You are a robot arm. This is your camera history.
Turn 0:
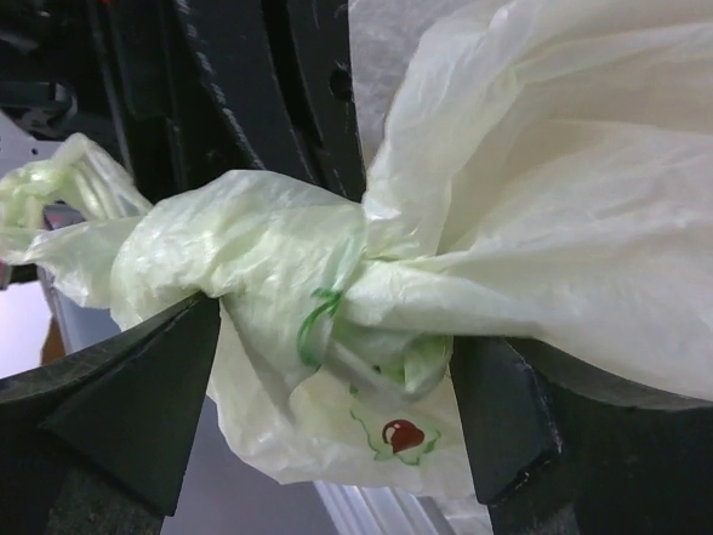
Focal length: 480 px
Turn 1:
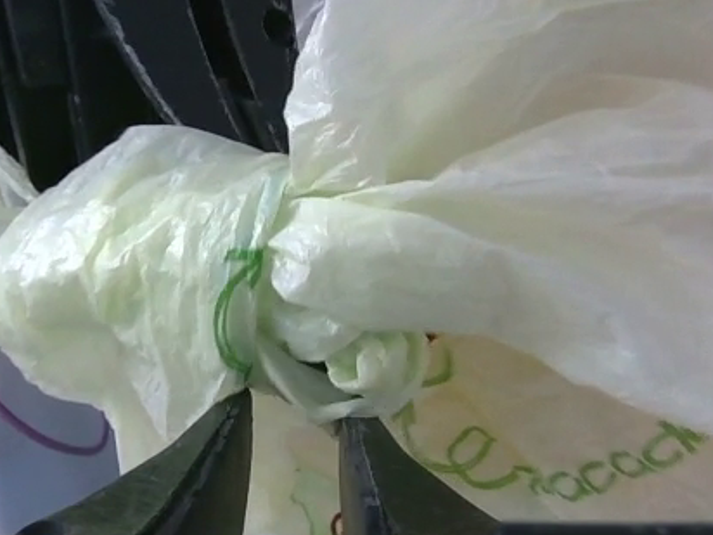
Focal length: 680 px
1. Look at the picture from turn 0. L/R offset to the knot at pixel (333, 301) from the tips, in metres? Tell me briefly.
Approximately 0.002 m right.
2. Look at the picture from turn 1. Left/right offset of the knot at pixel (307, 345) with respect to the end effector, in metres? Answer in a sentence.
It comes to 0.004 m right.
